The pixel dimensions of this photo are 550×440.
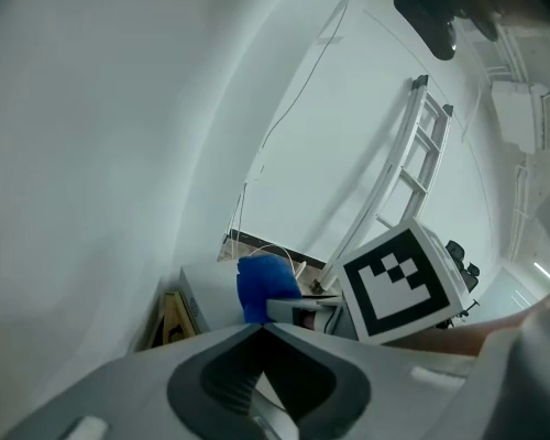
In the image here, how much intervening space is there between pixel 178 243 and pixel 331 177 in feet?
3.61

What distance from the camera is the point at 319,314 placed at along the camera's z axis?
120mm

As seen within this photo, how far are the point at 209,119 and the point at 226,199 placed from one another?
177 millimetres

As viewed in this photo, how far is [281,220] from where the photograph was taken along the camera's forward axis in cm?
124.2

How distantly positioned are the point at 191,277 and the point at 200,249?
14.0cm

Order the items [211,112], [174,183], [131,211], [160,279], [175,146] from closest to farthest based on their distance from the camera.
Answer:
[131,211], [175,146], [174,183], [211,112], [160,279]

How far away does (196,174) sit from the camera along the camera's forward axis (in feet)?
1.14

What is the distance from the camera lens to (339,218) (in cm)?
132.0

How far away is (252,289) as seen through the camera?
203 millimetres

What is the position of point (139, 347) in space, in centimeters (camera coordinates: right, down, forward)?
(-30.4, 28.0, 23.5)

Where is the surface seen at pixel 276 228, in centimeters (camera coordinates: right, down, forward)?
(1.3, 6.2, 126.0)

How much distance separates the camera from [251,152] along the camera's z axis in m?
0.36

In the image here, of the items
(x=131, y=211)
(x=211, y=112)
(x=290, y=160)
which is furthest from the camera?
(x=290, y=160)

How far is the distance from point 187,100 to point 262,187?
95.2 centimetres

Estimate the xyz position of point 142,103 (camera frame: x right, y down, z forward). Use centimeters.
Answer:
(-10.9, -10.4, 10.4)

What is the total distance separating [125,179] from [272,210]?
108.6cm

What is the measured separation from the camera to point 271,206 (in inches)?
46.83

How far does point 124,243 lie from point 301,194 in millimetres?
1133

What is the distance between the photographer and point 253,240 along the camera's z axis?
1253 mm

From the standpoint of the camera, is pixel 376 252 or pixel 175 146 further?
pixel 175 146

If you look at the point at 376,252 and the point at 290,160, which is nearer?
the point at 376,252

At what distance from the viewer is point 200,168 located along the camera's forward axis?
347 mm
